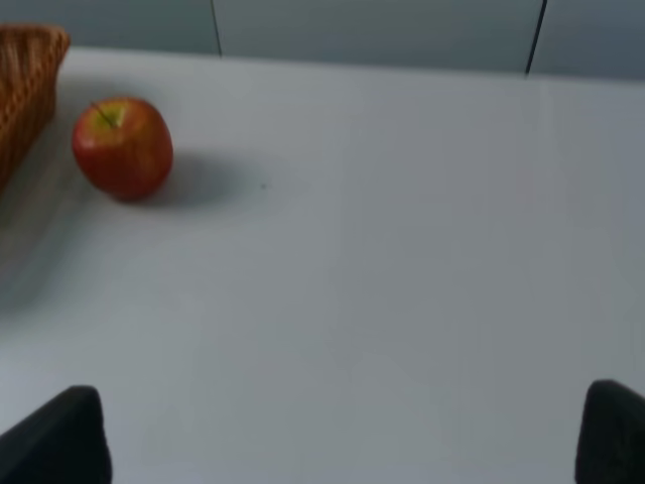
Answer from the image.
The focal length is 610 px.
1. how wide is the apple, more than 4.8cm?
yes
